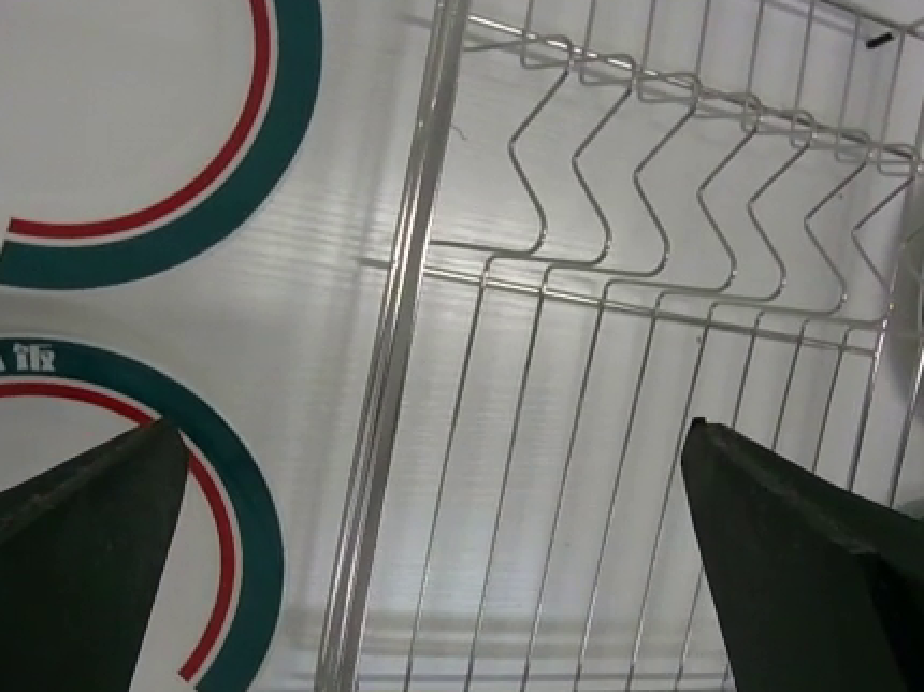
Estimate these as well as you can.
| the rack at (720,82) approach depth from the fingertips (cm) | 29 |
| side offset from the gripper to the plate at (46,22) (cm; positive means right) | -15 |
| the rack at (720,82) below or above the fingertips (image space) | above |
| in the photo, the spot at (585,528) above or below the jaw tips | below |
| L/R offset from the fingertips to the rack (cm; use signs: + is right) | 14 |
